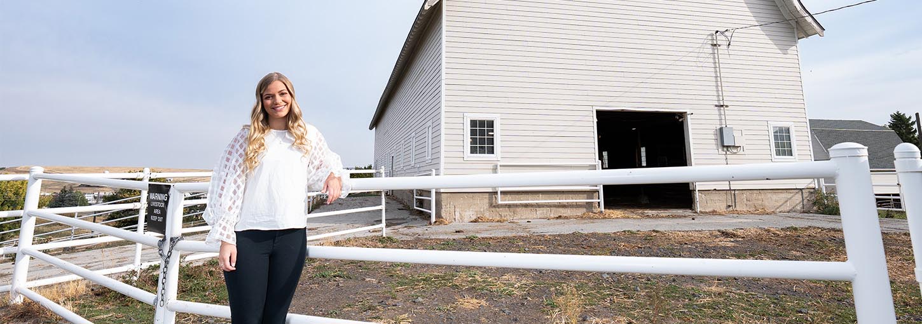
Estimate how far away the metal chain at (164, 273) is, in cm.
188.0
